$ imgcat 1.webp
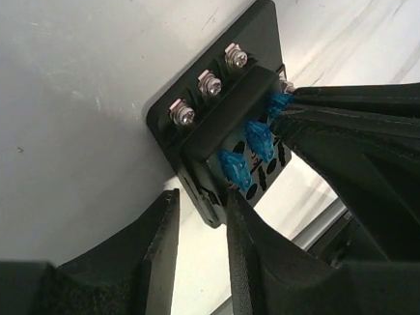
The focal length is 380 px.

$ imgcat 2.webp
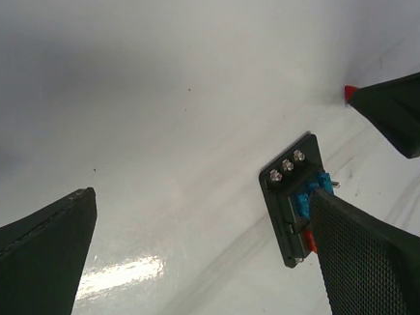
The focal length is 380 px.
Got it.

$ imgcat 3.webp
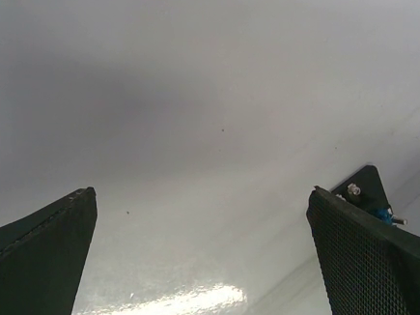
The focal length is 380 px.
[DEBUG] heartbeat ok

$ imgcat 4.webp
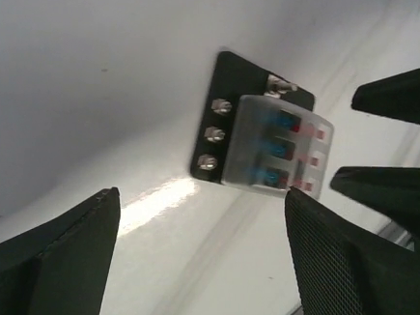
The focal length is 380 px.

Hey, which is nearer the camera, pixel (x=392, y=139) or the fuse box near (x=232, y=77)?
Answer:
the fuse box near (x=232, y=77)
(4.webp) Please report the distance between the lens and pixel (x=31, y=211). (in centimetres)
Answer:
15.3 centimeters
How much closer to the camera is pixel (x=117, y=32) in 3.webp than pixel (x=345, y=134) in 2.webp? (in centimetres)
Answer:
14.7 centimeters
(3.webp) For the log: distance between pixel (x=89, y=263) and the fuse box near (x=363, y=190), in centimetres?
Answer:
19.4 centimeters
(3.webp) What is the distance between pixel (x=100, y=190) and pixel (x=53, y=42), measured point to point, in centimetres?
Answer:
7.8 centimeters
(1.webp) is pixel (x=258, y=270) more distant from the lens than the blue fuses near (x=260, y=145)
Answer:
no
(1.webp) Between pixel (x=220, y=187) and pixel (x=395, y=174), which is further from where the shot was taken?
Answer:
pixel (x=220, y=187)
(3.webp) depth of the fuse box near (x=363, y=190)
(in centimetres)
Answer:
27.6 centimeters
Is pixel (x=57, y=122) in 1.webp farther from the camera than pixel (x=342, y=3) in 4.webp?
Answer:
no
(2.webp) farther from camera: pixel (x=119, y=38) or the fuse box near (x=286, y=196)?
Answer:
the fuse box near (x=286, y=196)
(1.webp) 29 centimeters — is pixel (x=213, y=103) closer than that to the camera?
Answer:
yes
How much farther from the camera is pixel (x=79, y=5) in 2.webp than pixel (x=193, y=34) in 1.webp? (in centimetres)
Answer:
4.8 centimeters
